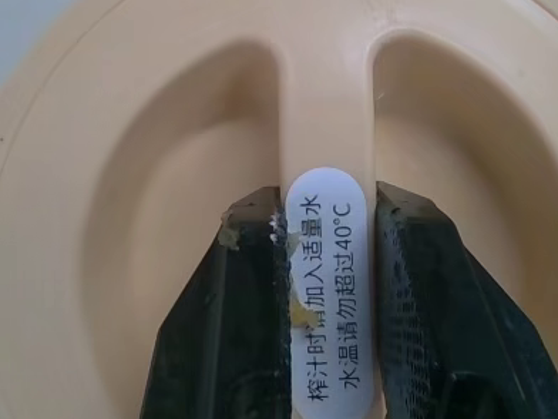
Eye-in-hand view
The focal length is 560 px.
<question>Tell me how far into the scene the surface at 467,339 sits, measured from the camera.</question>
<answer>0.066 m</answer>
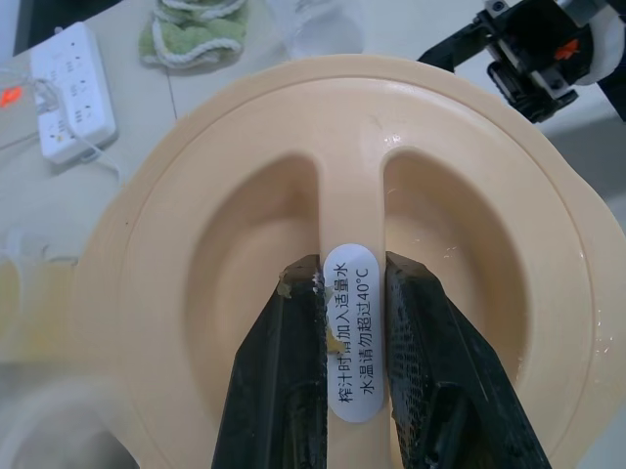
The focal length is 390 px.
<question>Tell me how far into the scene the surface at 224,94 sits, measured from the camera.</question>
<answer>0.111 m</answer>
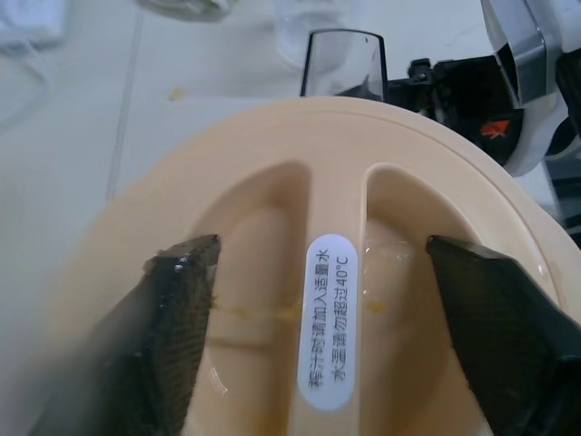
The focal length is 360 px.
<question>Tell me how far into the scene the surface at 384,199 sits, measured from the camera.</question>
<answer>0.113 m</answer>
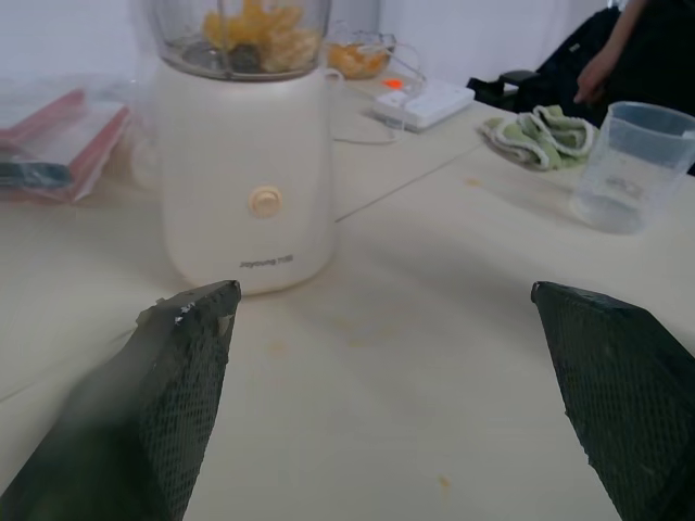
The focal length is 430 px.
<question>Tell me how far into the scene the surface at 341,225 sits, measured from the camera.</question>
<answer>0.411 m</answer>
